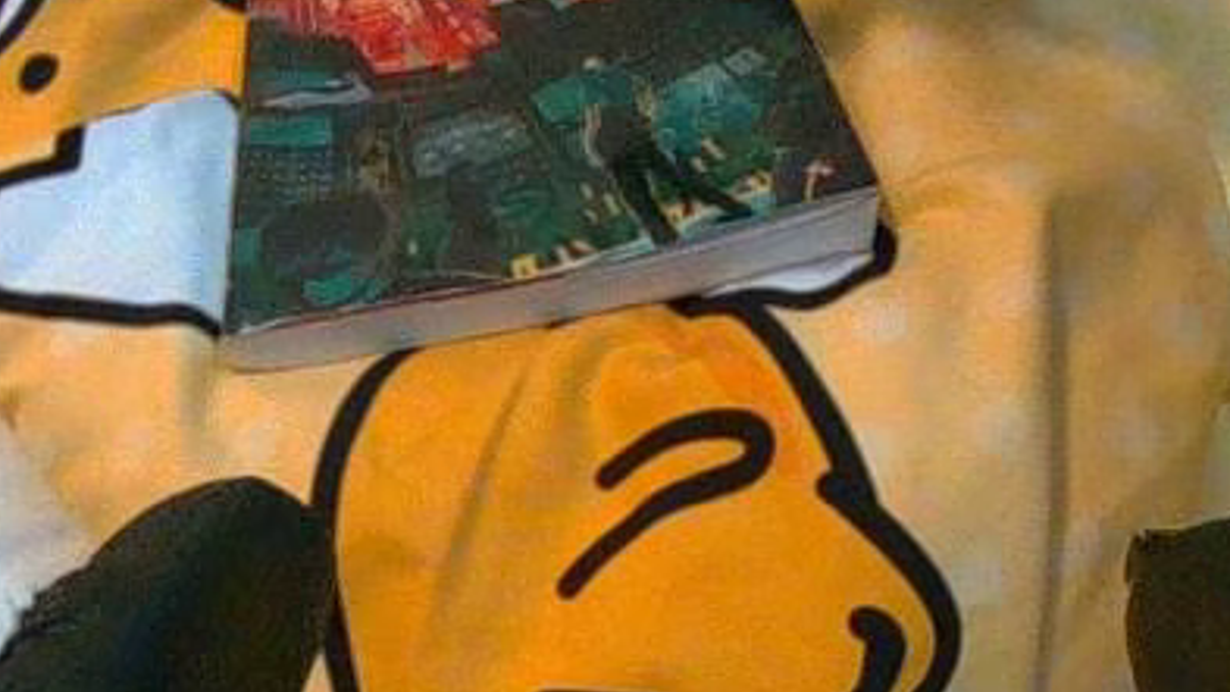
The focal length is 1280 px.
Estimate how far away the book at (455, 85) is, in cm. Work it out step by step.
Real size ≈ 13.6 cm
Opposite edges: (243, 126), (800, 20)
Size in pixels = √((800 - 243)² + (126 - 20)²) = 567 px
Distance = focal length × real size / size in pixels = 1280 × 13.6 / 567 = 30.7 cm
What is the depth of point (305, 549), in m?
0.10
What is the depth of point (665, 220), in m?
0.27
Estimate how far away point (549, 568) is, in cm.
24.8
